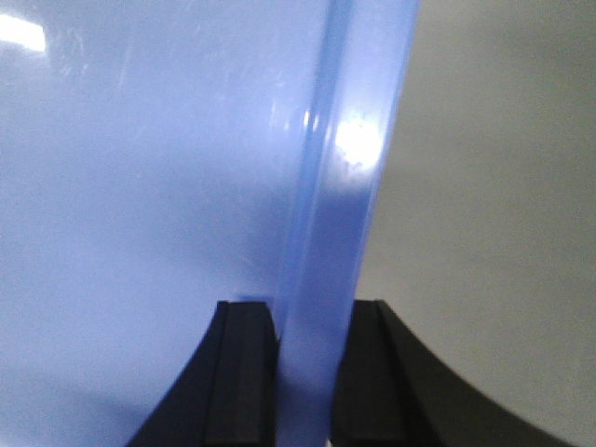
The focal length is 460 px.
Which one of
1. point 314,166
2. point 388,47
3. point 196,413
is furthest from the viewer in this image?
point 314,166

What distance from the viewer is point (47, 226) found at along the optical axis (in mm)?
152

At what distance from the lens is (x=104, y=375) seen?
6.18 inches

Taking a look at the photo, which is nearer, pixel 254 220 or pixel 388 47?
pixel 388 47

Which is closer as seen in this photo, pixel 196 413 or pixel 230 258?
pixel 196 413

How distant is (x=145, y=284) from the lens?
0.491 feet

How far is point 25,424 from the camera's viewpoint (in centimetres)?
16.5

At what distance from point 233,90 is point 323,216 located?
0.062m

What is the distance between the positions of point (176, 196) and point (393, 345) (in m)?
0.088

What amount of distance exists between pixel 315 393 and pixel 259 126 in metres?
0.082

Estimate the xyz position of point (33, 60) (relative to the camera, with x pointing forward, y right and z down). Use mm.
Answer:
(147, -83, -47)

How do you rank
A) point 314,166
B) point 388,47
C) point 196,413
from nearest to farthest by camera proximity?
point 196,413 < point 388,47 < point 314,166

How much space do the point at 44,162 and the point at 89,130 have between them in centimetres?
1.9

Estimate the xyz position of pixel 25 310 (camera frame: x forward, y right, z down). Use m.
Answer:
(0.158, -0.092, 0.035)

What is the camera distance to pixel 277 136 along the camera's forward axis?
143 mm

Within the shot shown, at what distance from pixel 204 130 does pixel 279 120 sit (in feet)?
0.078

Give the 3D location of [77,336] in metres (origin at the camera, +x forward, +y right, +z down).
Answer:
(0.155, -0.073, 0.043)

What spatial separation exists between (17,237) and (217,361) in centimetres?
10.7

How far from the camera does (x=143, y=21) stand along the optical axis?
14.3 centimetres

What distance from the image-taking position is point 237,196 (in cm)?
14.6

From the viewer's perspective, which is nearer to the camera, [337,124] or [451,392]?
[451,392]

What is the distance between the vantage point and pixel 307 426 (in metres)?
0.092

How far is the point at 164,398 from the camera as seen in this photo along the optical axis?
0.077m
